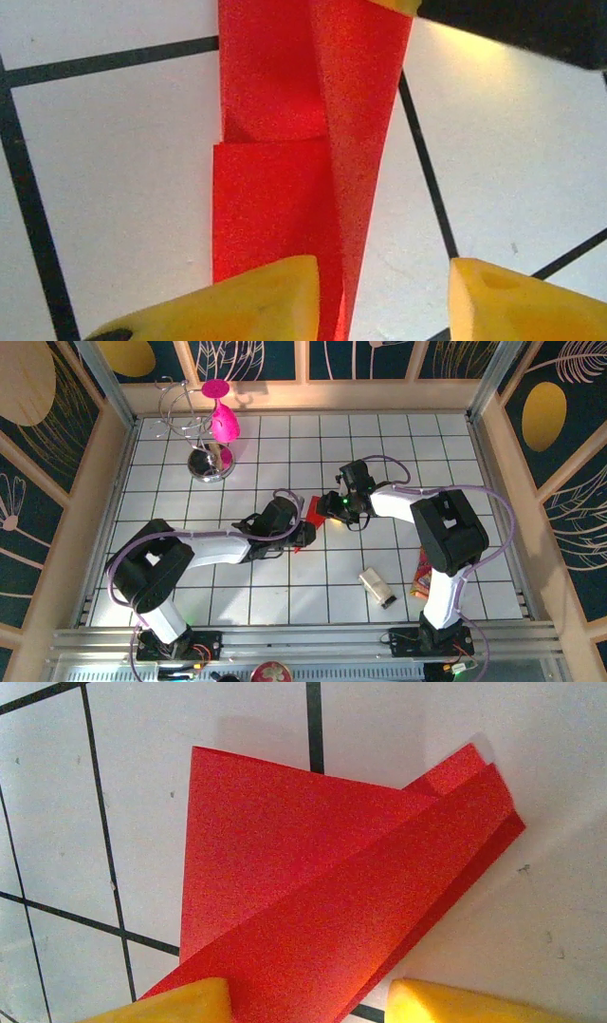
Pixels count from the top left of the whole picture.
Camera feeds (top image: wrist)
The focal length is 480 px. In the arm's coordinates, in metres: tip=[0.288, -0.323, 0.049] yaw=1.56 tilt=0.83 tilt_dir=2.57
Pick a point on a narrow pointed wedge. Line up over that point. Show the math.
Narrow pointed wedge: pixel (294, 116)
Going straight down, the gripper lands at: (307, 261)
Gap right in the image ≈ -0.007 m
Gap up in the image ≈ 0.038 m
Image right, in the arm's axes = (cos(yaw), sin(yaw)) = (cos(1.56), sin(1.56)) = (0.011, 1.000)
Image up, in the arm's axes = (-sin(yaw), cos(yaw)) = (-1.000, 0.011)
Move = gap right * image right + gap up * image up = -0.007 * (0.011, 1.000) + 0.038 * (-1.000, 0.011) = (-0.038, -0.007) m
Target = tip + move = (0.288, -0.323) + (-0.038, -0.007) = (0.250, -0.330) m
Distance to move = sqrt((-0.038)^2 + (-0.007)^2) = 0.039 m
Already lined up (within 0.02 m)? 0.039 >= 0.02, so no
